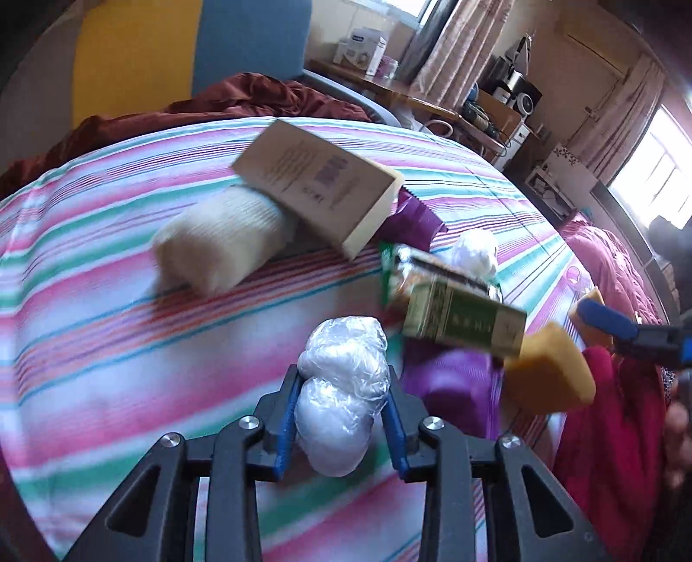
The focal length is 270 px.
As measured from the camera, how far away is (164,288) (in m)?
0.13

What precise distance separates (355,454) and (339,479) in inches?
1.18

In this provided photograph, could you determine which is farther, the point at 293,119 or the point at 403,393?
the point at 293,119

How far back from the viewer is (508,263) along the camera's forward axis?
10.41 inches

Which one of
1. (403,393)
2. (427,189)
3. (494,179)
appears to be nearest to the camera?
(403,393)

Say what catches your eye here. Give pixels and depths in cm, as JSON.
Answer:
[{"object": "striped bedcover", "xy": [130, 346], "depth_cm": 10.4}]

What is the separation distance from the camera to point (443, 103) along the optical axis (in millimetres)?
1182

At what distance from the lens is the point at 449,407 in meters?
0.11

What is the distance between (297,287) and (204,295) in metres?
0.06

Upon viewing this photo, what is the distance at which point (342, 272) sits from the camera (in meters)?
0.18

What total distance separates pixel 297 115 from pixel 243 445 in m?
0.60

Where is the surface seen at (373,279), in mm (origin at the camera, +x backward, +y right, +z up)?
(-180, 23, 15)

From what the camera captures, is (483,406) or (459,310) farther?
(459,310)

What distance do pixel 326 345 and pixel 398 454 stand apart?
0.05m

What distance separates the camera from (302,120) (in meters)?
0.32

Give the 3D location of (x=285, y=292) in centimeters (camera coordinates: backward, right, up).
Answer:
(-15.3, -3.2, 0.5)

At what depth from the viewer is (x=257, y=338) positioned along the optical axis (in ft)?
0.43

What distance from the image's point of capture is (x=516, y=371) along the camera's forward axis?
13.3 cm
